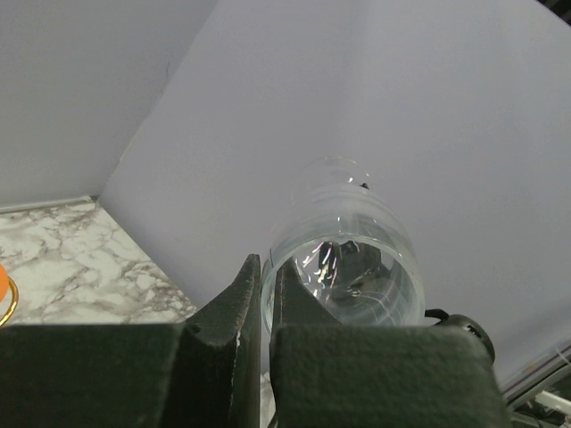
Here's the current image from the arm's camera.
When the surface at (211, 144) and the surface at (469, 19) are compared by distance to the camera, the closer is the surface at (469, 19).
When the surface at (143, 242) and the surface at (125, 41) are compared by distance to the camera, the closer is the surface at (125, 41).
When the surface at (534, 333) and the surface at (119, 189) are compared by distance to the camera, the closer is the surface at (534, 333).
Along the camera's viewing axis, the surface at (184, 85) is 84.4 cm out.
